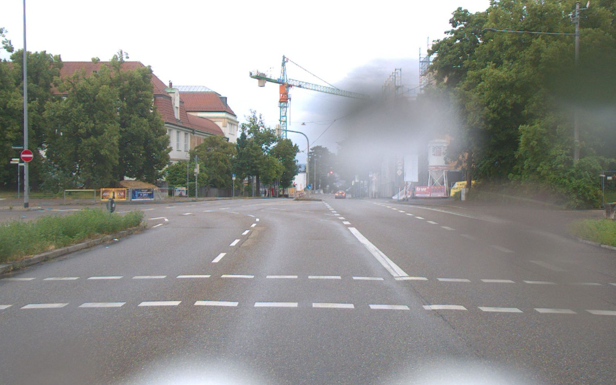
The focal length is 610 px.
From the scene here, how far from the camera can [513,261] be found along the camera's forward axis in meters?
12.2

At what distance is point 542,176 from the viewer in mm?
35779

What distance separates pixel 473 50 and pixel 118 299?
44864 mm

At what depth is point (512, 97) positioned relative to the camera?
37314 millimetres

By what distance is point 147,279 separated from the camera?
9.41 metres

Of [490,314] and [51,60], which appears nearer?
[490,314]

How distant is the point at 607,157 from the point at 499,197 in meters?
7.52

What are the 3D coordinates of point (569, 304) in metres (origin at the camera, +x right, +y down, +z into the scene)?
(3.40, 1.38, 7.89)

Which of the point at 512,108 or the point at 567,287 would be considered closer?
the point at 567,287

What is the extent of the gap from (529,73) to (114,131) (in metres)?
32.3

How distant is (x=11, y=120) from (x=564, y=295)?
5017 cm

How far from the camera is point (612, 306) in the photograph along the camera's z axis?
7766 millimetres

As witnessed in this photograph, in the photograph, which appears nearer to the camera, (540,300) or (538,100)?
(540,300)

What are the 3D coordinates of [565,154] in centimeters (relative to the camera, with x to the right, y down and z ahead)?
(1430, -200, 3346)

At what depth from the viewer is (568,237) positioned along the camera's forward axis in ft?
58.3

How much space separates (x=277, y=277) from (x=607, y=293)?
4.90 metres

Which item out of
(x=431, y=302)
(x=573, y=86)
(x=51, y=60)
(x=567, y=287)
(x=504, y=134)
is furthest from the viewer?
(x=51, y=60)

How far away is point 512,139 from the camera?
131ft

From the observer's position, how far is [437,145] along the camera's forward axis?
2775 inches

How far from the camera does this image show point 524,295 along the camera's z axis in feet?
27.4

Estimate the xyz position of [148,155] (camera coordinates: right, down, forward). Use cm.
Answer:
(-1613, -357, 6191)

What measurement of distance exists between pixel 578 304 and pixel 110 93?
164ft

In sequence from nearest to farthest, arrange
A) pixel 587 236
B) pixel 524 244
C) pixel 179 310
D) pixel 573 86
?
pixel 179 310 → pixel 524 244 → pixel 587 236 → pixel 573 86
